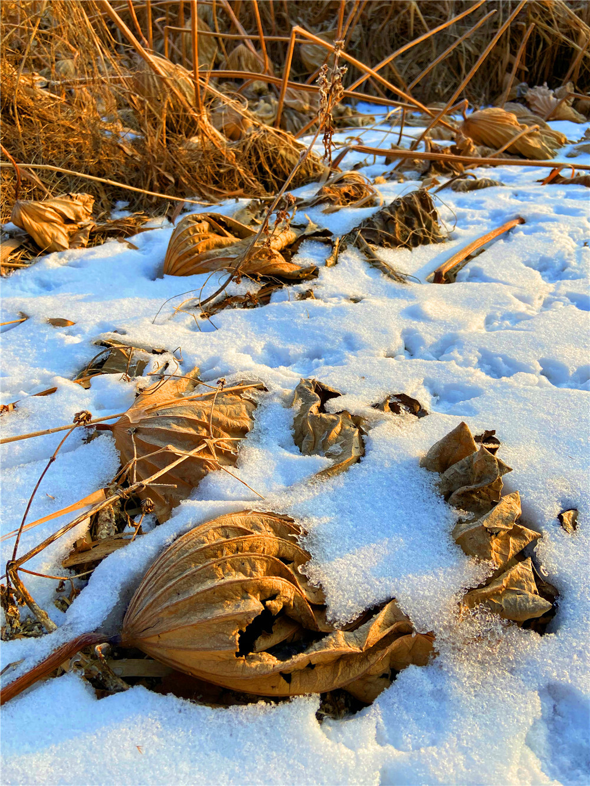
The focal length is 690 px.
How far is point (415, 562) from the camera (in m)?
0.74
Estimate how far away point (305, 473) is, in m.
0.86
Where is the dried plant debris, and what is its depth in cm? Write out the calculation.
Location: (261, 617)
Opposite edges: (143, 582), (423, 664)
Apparent size = √((423 - 143)² + (664 - 582)²) = 292 px
Actual size ≈ 29.0 cm
Distance = focal length × actual size / apparent size = 690 × 29.0 / 292 = 68.5 cm
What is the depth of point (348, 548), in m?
0.75
